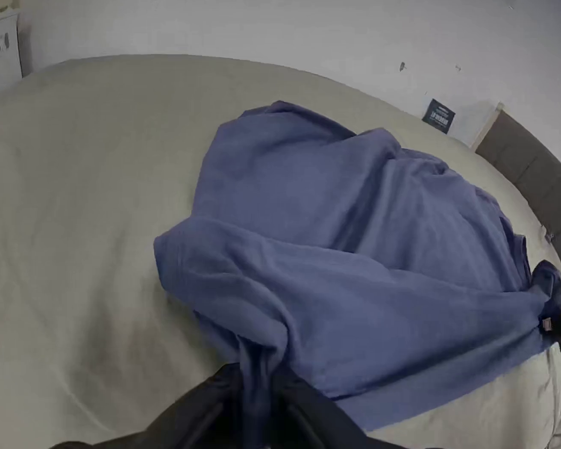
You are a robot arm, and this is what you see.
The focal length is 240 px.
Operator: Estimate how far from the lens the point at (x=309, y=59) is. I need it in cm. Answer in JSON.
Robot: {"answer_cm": 81.2}
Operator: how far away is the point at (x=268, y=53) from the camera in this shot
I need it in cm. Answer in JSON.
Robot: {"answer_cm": 78.6}
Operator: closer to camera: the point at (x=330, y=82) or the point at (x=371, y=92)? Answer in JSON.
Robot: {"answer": "point at (x=330, y=82)"}
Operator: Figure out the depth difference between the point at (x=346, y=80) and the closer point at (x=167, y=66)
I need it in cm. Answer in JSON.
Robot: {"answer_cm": 38.6}
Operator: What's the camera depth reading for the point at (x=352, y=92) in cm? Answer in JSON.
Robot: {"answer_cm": 76.8}
